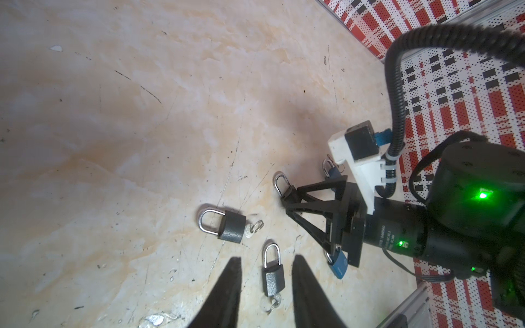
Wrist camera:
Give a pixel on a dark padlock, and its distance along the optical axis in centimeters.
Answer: (273, 279), 24.8 centimetres
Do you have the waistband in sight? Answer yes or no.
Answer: no
